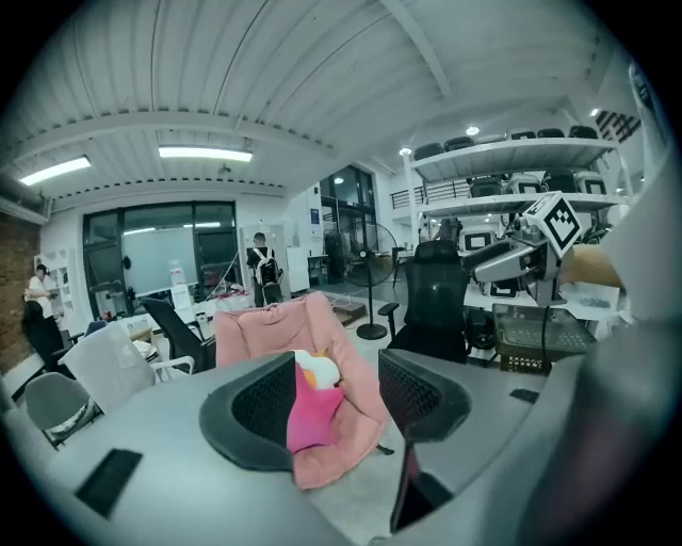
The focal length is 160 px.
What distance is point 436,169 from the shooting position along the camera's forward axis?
1160 mm

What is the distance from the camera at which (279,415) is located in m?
0.07

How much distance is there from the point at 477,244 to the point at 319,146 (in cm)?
229.7

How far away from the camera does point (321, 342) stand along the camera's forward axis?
0.76m

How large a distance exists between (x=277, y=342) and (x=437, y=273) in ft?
3.73

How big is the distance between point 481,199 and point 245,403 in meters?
1.42

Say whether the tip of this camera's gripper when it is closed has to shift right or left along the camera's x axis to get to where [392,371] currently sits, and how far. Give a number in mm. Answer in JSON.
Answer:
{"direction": "right", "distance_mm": 21}

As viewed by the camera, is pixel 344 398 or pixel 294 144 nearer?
pixel 344 398

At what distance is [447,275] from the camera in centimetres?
101.9

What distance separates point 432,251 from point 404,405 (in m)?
1.24

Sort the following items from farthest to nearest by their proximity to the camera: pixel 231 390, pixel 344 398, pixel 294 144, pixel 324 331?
pixel 294 144 → pixel 324 331 → pixel 344 398 → pixel 231 390

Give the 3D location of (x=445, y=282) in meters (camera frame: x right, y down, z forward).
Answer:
(0.772, 0.047, 1.022)

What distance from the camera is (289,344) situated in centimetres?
76.2

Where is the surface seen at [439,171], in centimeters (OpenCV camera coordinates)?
(93.8, -96.5, 118.5)

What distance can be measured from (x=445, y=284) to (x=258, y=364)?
1.25 m

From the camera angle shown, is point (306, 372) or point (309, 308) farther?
point (309, 308)

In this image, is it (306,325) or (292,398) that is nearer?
(292,398)

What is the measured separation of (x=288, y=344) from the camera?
760 mm

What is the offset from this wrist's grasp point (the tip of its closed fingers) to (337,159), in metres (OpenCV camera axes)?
(-0.016, -1.847, 2.056)

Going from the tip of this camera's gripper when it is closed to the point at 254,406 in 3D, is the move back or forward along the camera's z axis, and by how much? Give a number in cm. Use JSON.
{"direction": "back", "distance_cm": 5.8}

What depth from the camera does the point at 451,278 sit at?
1.00 meters

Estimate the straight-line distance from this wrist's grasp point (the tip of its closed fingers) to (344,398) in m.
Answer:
0.63

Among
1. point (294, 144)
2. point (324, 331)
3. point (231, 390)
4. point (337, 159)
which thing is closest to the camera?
point (231, 390)

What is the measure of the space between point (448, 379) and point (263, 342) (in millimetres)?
843

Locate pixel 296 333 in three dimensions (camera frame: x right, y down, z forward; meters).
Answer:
(-0.213, 0.300, 0.794)

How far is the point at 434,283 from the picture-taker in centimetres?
108.1

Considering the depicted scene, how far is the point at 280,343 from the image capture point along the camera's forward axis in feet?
2.46
